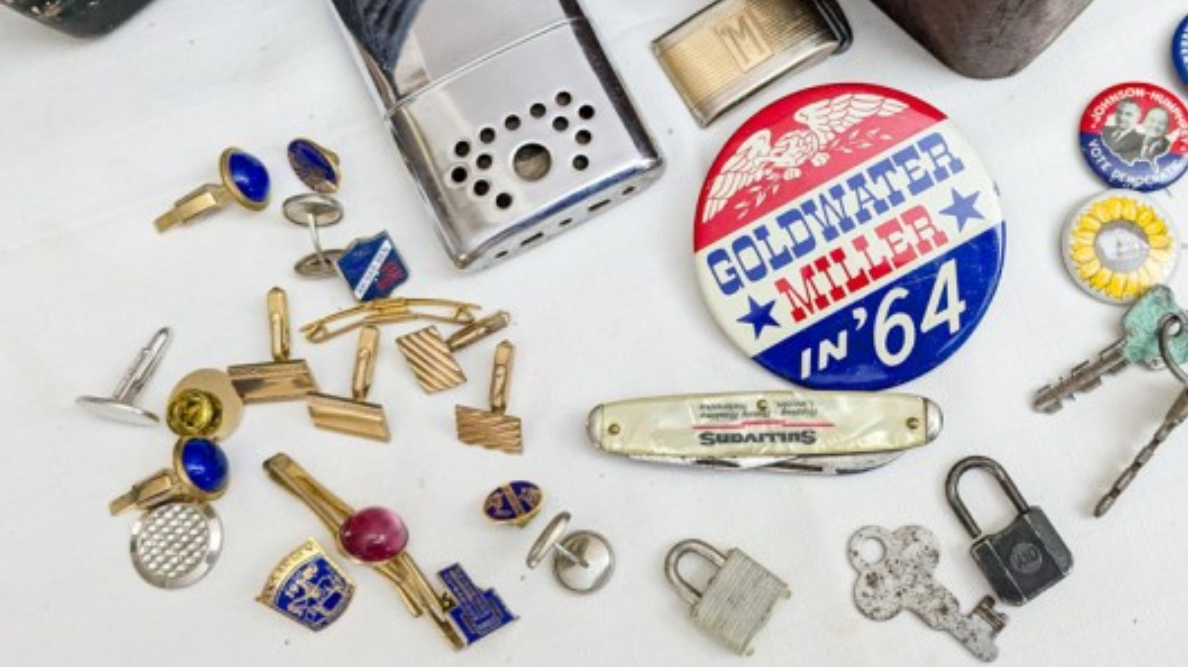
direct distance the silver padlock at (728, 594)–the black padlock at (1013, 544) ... 74mm
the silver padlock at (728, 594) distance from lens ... 466mm
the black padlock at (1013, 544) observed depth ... 466mm
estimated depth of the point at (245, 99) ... 506mm
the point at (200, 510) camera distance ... 474mm
